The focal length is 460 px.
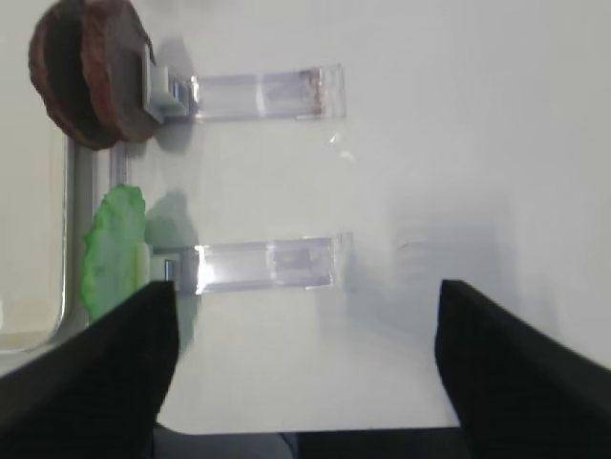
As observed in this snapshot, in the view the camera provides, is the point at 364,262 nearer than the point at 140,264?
No

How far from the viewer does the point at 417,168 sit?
0.346 metres

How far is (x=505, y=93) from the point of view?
0.348 m

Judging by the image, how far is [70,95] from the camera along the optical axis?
0.281m

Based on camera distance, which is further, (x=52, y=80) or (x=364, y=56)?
(x=364, y=56)

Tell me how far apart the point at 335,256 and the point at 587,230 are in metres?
0.181

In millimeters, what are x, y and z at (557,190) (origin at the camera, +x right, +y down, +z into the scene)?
(180, -17, 340)

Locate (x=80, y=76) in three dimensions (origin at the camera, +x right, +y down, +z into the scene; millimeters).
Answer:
(-139, -85, 288)

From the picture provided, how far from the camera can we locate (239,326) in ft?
1.111

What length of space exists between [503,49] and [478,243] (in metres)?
0.146

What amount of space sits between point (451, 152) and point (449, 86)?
1.96 inches

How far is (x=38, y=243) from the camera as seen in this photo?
0.351 m

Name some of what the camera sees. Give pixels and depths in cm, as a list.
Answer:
- meat patties [91, 72]: 26.5 cm

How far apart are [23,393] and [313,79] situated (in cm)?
31.7

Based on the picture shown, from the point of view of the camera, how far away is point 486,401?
0.307 feet

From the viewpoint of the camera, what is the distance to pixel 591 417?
2.41 inches

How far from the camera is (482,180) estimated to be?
1.125 ft
